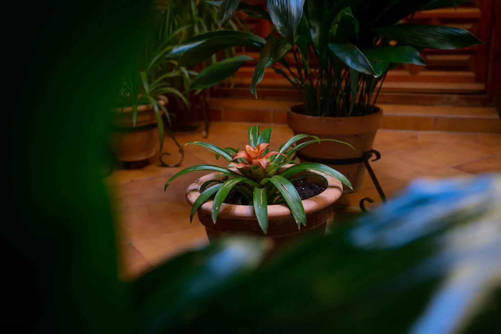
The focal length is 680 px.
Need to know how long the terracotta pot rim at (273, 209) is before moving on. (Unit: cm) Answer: 30
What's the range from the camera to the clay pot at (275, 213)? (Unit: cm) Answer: 131
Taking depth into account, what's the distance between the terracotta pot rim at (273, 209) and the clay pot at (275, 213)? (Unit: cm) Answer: 1
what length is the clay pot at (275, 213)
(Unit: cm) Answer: 27
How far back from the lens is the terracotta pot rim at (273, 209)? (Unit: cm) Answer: 132
